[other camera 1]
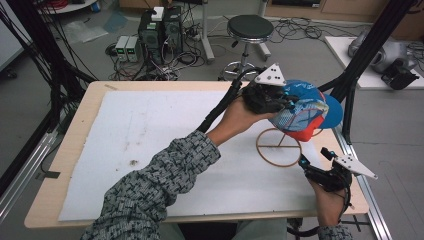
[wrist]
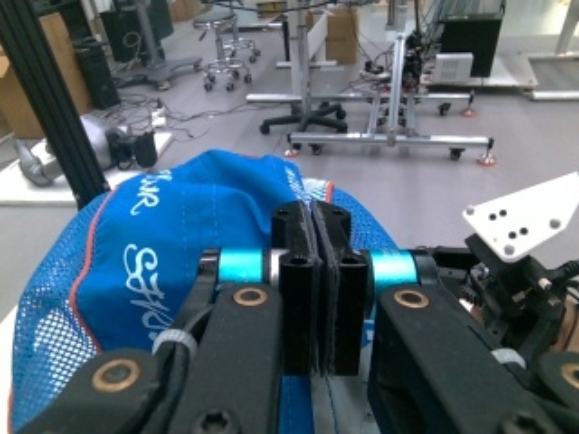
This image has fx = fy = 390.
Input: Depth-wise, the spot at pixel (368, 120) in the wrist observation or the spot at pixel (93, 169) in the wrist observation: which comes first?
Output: The spot at pixel (93, 169) in the wrist observation.
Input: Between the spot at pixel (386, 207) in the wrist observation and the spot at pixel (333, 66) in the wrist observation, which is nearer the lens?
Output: The spot at pixel (386, 207) in the wrist observation.
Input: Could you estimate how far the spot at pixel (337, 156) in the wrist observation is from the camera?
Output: Roughly 1.93 m.
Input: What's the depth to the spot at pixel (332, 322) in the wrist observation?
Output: Roughly 0.08 m.
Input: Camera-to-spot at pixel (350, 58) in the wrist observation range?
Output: Roughly 3.07 m.
